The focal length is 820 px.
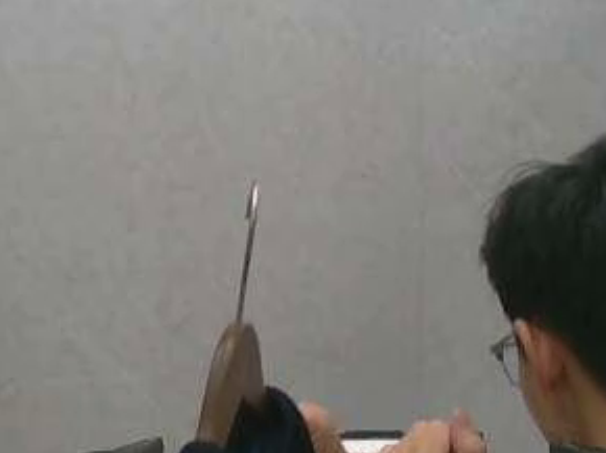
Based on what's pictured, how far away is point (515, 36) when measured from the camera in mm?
1526

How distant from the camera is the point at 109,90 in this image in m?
1.443

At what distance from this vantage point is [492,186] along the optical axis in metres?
1.458

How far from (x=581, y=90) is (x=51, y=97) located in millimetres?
956

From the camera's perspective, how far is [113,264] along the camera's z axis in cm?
140.9

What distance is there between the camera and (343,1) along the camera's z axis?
4.929ft

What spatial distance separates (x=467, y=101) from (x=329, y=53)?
0.870ft

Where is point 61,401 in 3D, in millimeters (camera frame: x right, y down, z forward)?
(-405, 296, 1374)

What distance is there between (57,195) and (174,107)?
251 mm

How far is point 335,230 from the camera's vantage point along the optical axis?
57.15 inches

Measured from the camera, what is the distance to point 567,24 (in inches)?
60.60

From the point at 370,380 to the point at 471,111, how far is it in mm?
521

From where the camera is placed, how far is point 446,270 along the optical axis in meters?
1.462

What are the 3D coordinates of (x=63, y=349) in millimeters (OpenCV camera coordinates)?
(-403, 210, 1384)
